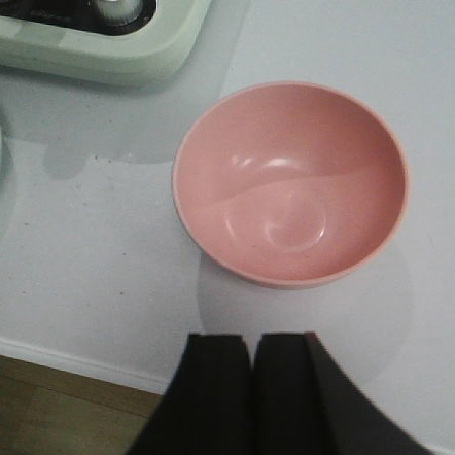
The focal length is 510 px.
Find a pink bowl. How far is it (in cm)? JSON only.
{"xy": [290, 172], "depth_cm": 34.4}
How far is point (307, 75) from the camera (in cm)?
39.5
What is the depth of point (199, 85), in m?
0.391
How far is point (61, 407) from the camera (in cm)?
104.0
